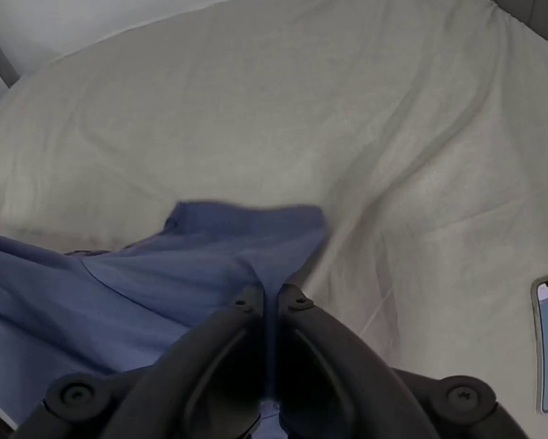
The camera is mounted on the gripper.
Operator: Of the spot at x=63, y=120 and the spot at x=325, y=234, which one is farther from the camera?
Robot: the spot at x=63, y=120
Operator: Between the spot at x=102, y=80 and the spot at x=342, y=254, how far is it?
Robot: roughly 64.6 centimeters
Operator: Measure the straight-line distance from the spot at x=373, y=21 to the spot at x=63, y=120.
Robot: roughly 70.6 centimeters
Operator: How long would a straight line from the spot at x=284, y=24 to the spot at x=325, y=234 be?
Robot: roughly 46.9 centimeters
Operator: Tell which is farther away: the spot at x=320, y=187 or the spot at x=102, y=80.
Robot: the spot at x=102, y=80
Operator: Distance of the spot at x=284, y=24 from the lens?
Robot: roughly 46.4 centimeters
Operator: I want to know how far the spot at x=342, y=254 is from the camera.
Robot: roughly 24.7 centimeters
